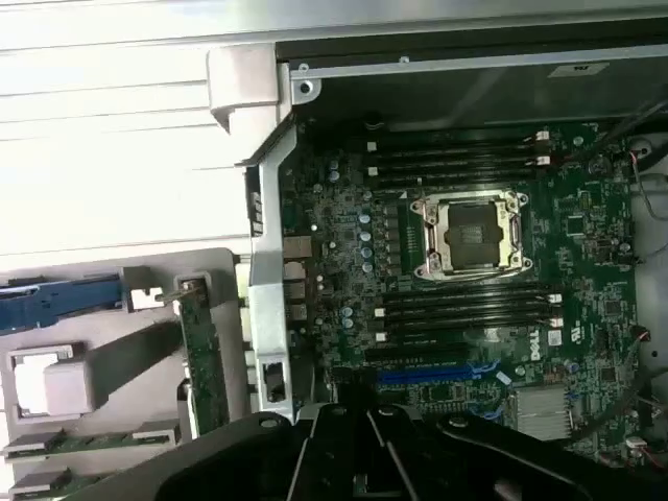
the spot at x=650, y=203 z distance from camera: 38 centimetres
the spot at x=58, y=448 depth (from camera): 35 centimetres
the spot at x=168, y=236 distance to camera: 37 centimetres
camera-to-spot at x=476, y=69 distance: 24 centimetres
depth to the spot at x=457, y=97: 29 centimetres
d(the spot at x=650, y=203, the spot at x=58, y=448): 58 centimetres
